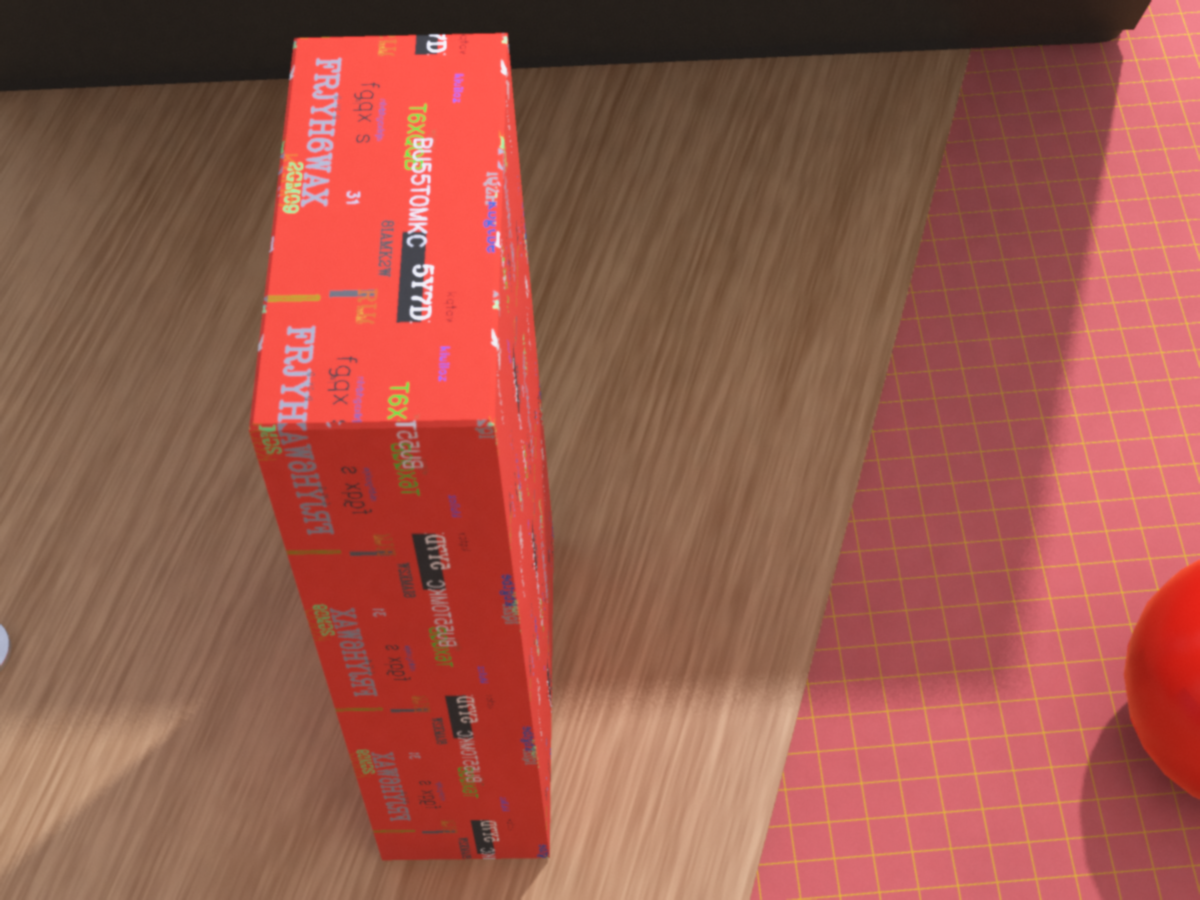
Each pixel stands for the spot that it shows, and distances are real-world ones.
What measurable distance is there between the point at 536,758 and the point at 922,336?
0.187 meters

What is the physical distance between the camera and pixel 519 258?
38.1 cm

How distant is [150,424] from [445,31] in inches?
5.57

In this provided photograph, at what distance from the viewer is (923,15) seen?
0.569m

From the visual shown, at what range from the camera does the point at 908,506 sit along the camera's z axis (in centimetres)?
50.6

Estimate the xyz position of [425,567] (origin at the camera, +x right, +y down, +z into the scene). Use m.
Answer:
(-0.030, 0.020, 0.345)

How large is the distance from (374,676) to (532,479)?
0.188 ft

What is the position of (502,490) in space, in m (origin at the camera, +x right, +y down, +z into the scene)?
(-0.016, 0.007, 0.324)

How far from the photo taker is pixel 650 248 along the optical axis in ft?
1.816

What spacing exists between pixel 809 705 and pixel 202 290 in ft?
0.676

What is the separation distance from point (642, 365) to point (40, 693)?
0.176 metres

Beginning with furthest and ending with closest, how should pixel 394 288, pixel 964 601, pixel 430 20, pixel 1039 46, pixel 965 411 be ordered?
pixel 1039 46, pixel 430 20, pixel 965 411, pixel 964 601, pixel 394 288

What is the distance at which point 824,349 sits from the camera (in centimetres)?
53.2

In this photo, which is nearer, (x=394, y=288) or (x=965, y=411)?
(x=394, y=288)

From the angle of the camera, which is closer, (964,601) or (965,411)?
(964,601)

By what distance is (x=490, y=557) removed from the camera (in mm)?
342

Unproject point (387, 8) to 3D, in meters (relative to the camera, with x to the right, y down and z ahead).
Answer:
(-0.059, -0.122, 0.550)

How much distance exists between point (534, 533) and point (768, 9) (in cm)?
21.3

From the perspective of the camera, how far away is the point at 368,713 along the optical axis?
1.285 ft

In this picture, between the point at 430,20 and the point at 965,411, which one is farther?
the point at 430,20

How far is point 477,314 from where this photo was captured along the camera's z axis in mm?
320

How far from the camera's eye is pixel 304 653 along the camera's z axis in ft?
1.592

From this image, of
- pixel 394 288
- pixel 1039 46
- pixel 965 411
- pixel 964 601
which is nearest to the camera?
pixel 394 288
